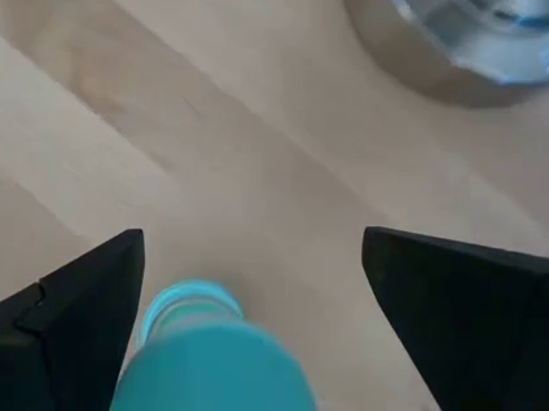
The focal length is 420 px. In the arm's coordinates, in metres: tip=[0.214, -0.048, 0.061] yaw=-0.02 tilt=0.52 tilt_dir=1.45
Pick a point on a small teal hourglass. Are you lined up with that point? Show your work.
Small teal hourglass: pixel (193, 332)
Going straight down, the gripper lands at: (234, 245)
Gap right in the image ≈ -0.017 m
Gap up in the image ≈ -0.016 m
Image right, in the arm's axes = (cos(yaw), sin(yaw)) = (cos(-0.02), sin(-0.02)) = (1.000, -0.020)
Image up, in the arm's axes = (-sin(yaw), cos(yaw)) = (0.020, 1.000)
Move = gap right × image right + gap up × image up = -0.017 × (1.000, -0.020) + (-0.016) × (0.020, 1.000) = (-0.017, -0.016) m
Goal = tip + move = (0.214, -0.048) + (-0.017, -0.016) = (0.197, -0.064) m
Length of the move = √((-0.017)² + (-0.016)²) = 0.023 m
Lined up (within 0.02 m)? 0.023 ≥ 0.02, so no
